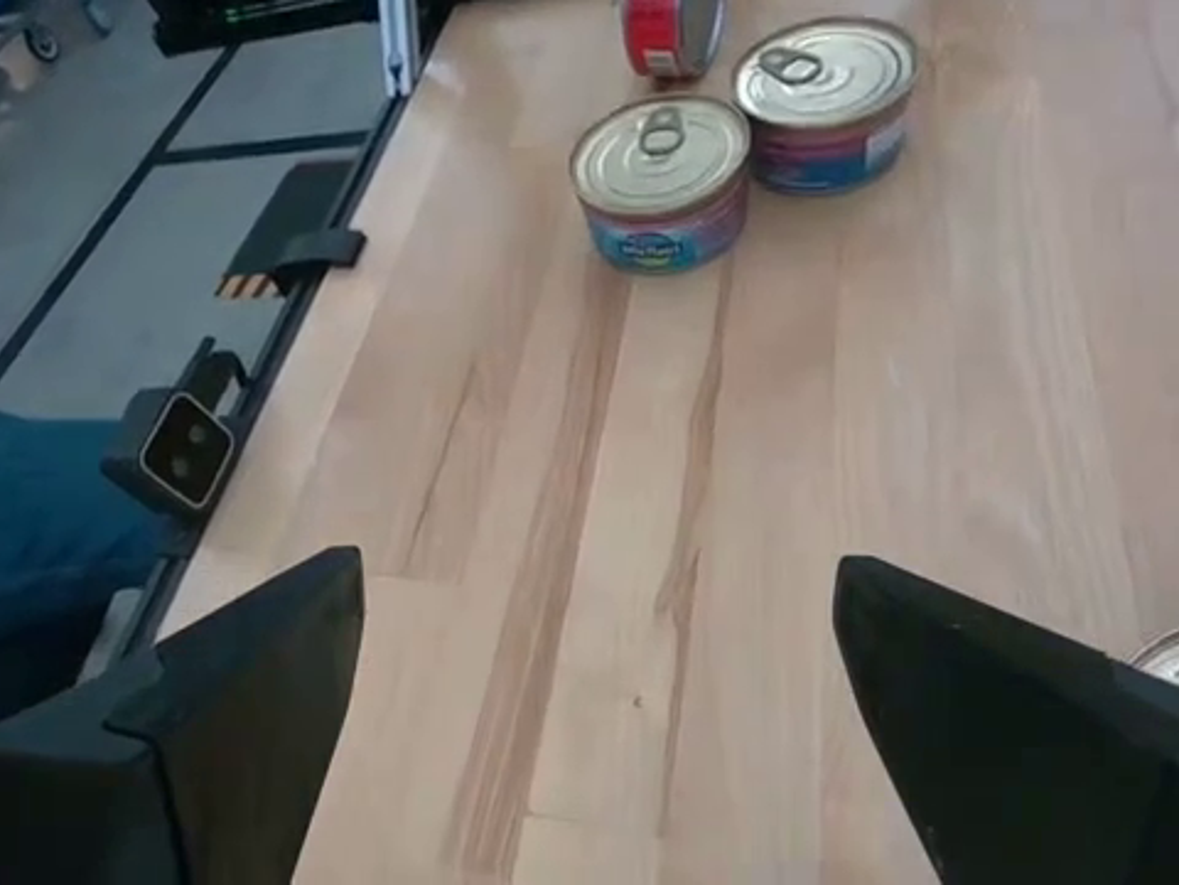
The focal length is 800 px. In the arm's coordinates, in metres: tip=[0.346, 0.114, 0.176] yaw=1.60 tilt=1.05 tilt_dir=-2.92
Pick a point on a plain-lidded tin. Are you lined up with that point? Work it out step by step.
Plain-lidded tin: at (828, 74)
Going straight down, the gripper lands at: (747, 841)
Error right in the picture ≈ 0.092 m
Error up in the picture ≈ 0.313 m
Picture right, in the arm's axes = (cos(yaw), sin(yaw)) = (cos(1.60), sin(1.60)) = (-0.029, 1.000)
Picture up, in the arm's axes = (-sin(yaw), cos(yaw)) = (-1.000, -0.029)
Move = error right * picture right + error up * picture up = 0.092 * (-0.029, 1.000) + 0.313 * (-1.000, -0.029) = (-0.316, 0.083) m
Goal = tip + move = (0.346, 0.114) + (-0.316, 0.083) = (0.030, 0.197) m
Distance to move = sqrt((-0.316)^2 + 0.083^2) = 0.327 m
Lined up (within 0.02 m)? 0.327 >= 0.02, so no
